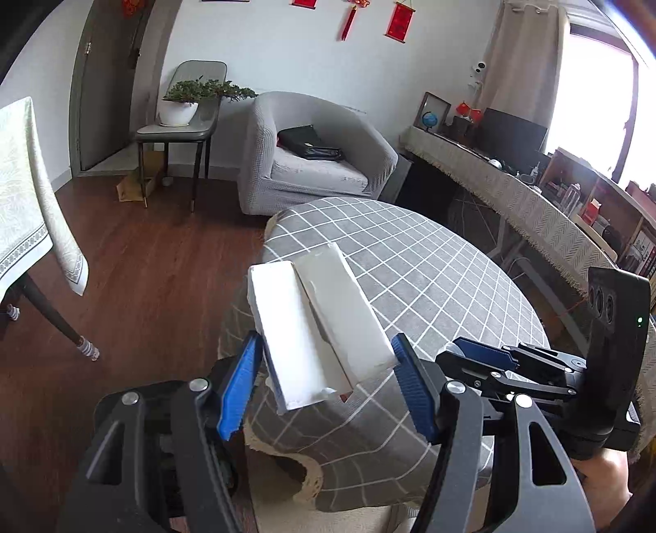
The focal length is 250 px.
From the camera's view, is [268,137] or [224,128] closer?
[268,137]

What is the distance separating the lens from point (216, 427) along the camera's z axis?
2.30 inches

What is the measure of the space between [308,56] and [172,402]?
1.703 meters

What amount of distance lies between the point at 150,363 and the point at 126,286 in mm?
348

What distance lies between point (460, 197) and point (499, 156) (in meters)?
0.455

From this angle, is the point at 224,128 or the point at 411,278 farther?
the point at 224,128

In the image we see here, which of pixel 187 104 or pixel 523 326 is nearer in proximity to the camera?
pixel 523 326

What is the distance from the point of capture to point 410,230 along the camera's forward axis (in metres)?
0.432

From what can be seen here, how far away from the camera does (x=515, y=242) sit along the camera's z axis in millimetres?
1041

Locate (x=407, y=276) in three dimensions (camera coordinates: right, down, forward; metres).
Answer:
(0.105, 0.006, 0.314)

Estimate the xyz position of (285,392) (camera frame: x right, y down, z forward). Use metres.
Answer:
(-0.017, 0.050, 0.095)

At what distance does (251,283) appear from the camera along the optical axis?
0.127m

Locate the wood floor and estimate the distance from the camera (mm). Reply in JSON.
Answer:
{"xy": [156, 287], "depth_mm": 765}

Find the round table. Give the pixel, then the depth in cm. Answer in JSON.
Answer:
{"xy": [431, 267], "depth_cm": 35.2}

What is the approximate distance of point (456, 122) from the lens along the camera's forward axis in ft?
4.635

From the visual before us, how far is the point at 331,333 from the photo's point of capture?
114 millimetres

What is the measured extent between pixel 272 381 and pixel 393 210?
0.448 m

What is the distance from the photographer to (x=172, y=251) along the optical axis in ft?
3.014

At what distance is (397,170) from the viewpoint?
157.0 centimetres
